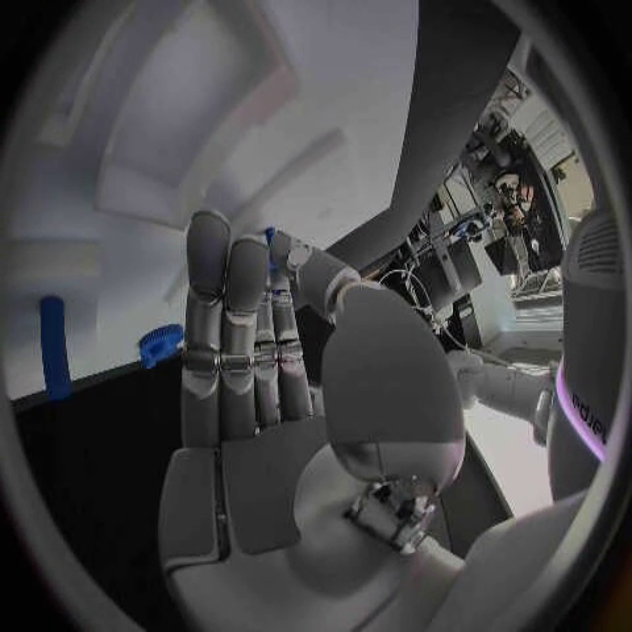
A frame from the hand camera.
Can you see whether pixel x=342, y=192 or pixel x=300, y=170 is farther from the camera?
Answer: pixel x=342, y=192
Tell me the distance between pixel x=378, y=173 and pixel x=300, y=170.
Answer: 8.5 centimeters
Camera-to-pixel x=294, y=210 range?
Answer: 12.8 centimeters
depth check: pixel x=453, y=269 vs pixel x=349, y=192, which is farther
Answer: pixel x=453, y=269
Please determine whether pixel x=378, y=173 is closer to the camera than pixel x=320, y=159. Yes or no?
Answer: no
